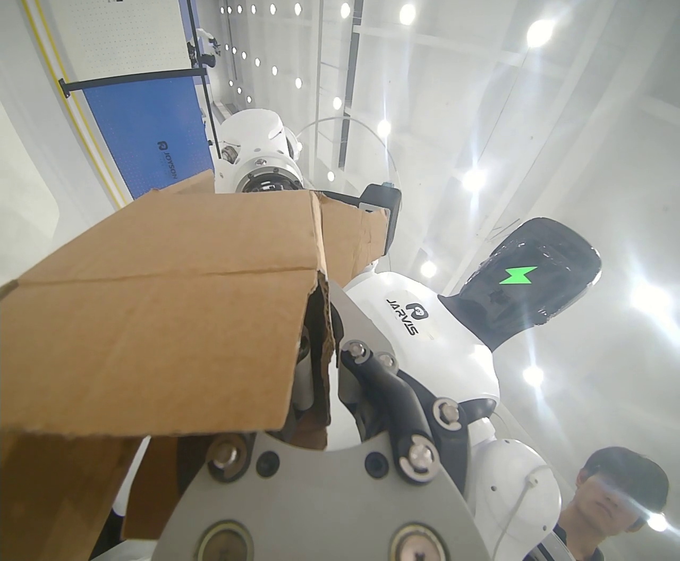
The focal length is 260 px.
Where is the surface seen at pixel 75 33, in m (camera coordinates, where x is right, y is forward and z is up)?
(-1.936, 1.653, 1.953)

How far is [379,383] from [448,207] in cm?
506.7

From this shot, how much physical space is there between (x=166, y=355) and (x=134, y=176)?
11.166ft

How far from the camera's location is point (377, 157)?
15.999 feet

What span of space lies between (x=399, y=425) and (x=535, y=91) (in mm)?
4705

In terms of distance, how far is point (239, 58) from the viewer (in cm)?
570.0

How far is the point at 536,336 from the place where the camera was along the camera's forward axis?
3228 mm

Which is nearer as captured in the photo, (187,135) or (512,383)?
(187,135)

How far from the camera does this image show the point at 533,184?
345.5cm

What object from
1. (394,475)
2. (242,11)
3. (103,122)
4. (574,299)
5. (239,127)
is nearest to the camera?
(394,475)

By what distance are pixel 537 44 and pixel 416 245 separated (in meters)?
3.27

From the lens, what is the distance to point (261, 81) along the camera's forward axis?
19.642ft

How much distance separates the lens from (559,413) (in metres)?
3.07

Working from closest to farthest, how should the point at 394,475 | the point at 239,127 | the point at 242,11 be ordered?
1. the point at 394,475
2. the point at 239,127
3. the point at 242,11

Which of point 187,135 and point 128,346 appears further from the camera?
point 187,135

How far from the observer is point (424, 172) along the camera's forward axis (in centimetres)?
441.7

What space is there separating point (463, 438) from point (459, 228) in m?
5.09

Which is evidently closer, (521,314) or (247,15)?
(521,314)

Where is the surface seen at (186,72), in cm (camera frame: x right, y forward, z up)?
(-124.2, 214.5, 190.3)

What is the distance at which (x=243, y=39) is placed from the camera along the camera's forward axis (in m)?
5.39

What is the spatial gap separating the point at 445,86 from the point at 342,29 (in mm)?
2182

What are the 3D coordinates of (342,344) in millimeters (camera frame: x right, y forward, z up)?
(7, 94, -22)

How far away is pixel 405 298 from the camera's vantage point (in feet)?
1.33
